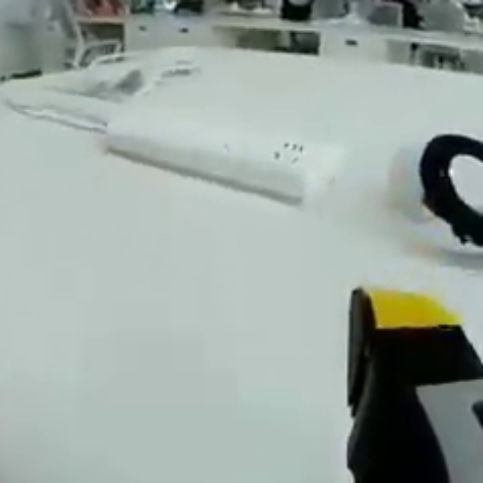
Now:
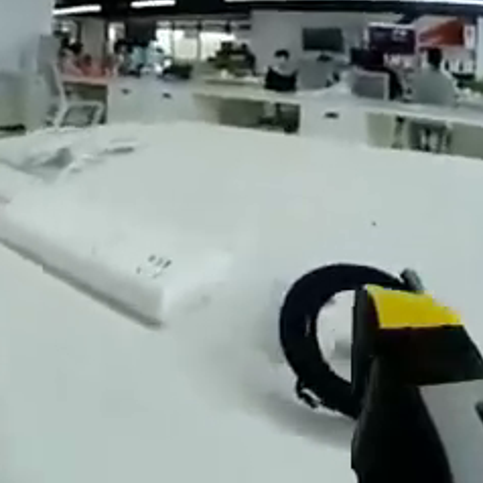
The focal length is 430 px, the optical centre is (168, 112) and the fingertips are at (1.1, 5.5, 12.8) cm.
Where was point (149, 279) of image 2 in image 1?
[288, 163]
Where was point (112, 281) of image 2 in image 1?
[249, 170]
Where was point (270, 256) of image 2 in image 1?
[375, 144]
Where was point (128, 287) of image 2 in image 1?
[267, 173]
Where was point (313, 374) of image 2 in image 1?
[466, 219]
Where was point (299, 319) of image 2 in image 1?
[441, 174]
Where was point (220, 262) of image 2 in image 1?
[333, 152]
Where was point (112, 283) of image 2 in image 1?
[249, 172]
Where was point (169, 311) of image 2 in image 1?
[310, 189]
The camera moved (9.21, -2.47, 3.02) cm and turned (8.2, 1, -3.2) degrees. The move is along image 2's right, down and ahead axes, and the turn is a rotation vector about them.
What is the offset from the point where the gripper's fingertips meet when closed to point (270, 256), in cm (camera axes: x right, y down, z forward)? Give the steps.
In image 1: (375, 144)
Lens distortion: too large to triangulate
Depth by eye ≈ 36.3 cm
Right of the camera ≈ 9.2 cm
Down from the camera ≈ 13.0 cm
From the fingertips = (right, down, depth) − fingertips = (9.2, 13.0, 36.3) − (1.1, 5.5, 12.8) = (8.1, 7.5, 23.5) cm
Between the fingers? no
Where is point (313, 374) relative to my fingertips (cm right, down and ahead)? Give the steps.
In image 1: (466, 219)
Lens distortion: too large to triangulate
Depth by eye ≈ 16.1 cm
Right of the camera ≈ 6.6 cm
Down from the camera ≈ 11.9 cm
From the fingertips = (right, down, depth) − fingertips = (6.6, 11.9, 16.1) − (1.1, 5.5, 12.8) = (5.5, 6.4, 3.3) cm
Between the fingers? no
